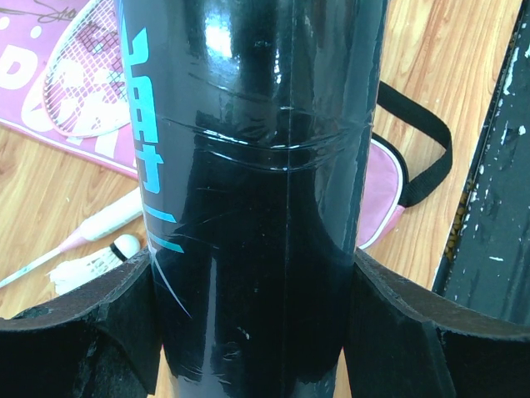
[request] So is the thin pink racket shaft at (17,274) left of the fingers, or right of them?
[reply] left
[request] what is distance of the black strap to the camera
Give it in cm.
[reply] 31 cm
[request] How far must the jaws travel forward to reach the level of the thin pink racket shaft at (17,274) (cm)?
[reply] 12 cm
